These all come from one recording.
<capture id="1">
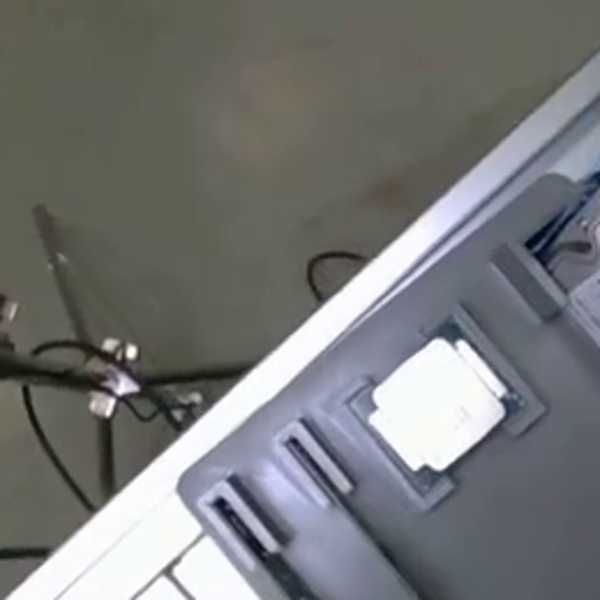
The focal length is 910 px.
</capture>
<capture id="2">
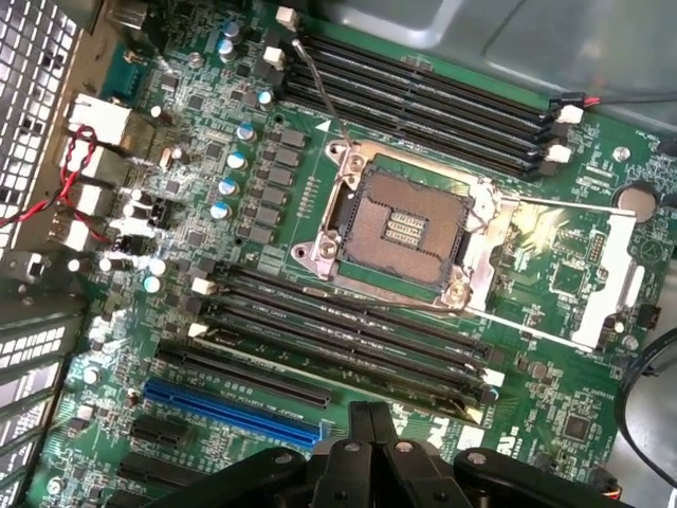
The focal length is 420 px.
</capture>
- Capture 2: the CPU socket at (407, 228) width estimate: 0.059 metres
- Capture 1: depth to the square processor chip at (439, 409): 0.358 metres
